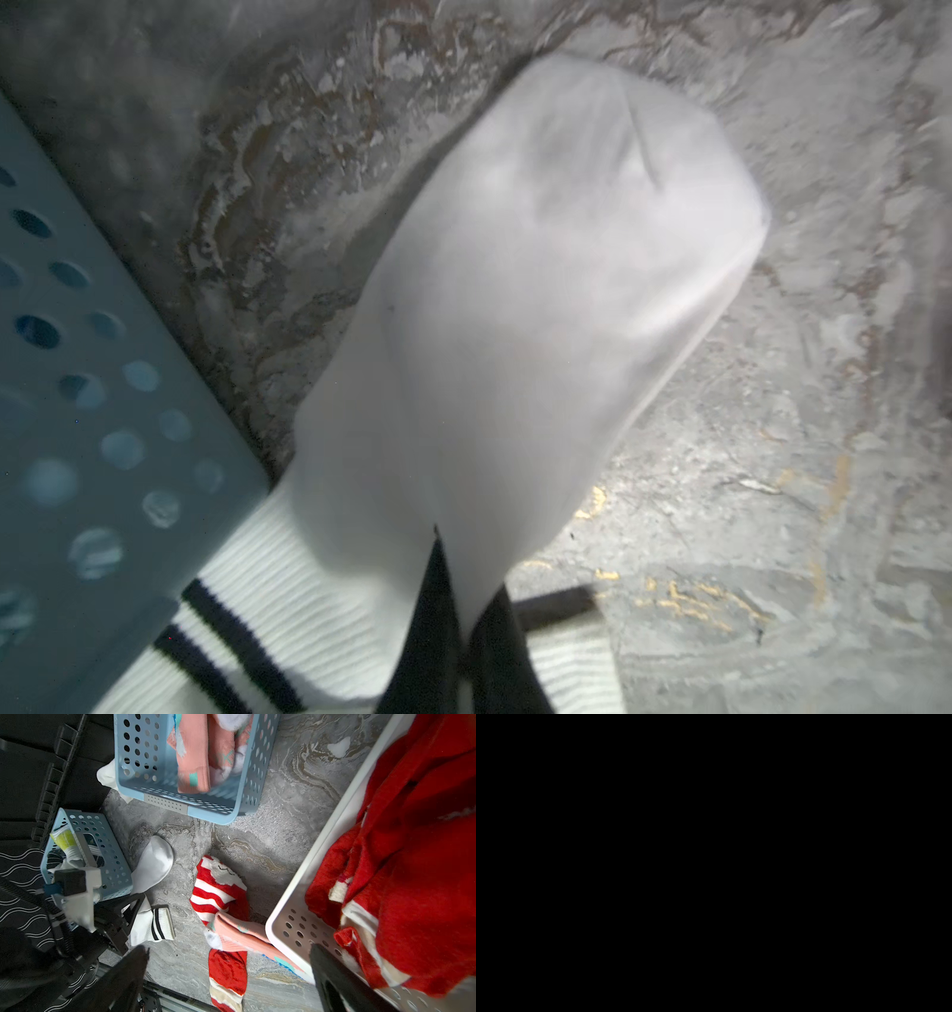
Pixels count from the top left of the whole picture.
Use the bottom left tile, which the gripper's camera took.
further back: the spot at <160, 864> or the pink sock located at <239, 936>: spot at <160, 864>
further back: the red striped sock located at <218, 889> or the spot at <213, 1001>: spot at <213, 1001>
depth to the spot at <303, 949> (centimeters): 17.2
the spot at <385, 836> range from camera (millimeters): 133
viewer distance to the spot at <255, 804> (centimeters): 22.0
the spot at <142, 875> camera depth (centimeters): 39.6
